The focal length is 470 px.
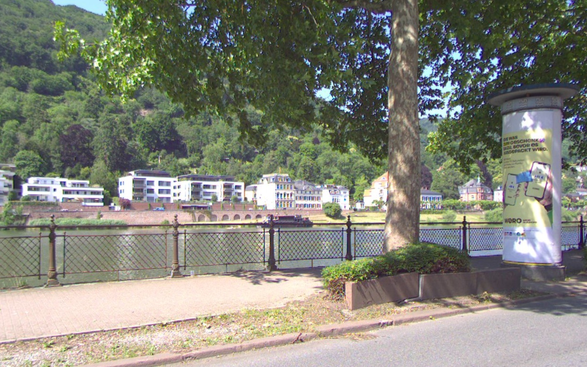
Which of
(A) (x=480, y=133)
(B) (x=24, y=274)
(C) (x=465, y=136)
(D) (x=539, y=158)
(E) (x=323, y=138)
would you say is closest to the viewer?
(B) (x=24, y=274)

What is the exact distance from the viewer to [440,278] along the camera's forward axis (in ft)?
27.8

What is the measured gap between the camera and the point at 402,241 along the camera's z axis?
9048 mm

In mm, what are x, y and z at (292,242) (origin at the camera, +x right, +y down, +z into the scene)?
(-47, 1427, 11786)

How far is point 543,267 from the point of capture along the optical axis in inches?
445

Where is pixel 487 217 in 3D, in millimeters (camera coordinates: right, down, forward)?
(6436, 1136, 16516)

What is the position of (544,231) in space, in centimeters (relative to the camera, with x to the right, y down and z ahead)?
(570, 106, 1140)

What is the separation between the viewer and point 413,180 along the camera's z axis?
30.5ft

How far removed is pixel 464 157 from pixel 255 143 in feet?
54.7

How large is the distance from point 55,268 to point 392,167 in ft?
21.9

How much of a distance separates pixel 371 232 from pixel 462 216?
411 cm

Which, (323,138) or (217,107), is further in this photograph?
(323,138)

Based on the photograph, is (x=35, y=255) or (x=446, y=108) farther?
(x=446, y=108)

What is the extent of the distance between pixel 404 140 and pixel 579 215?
48.6 feet

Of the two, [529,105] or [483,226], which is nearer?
[529,105]

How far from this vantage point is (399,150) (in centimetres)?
918

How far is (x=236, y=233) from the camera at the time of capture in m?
10.8

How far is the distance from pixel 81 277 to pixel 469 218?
12.4 meters

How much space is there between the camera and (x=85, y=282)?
8.51 m

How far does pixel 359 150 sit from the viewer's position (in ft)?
56.4

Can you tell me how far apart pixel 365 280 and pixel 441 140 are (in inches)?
678

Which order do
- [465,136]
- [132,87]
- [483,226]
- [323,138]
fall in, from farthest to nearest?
[465,136]
[323,138]
[483,226]
[132,87]

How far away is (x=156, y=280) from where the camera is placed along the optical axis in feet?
29.0
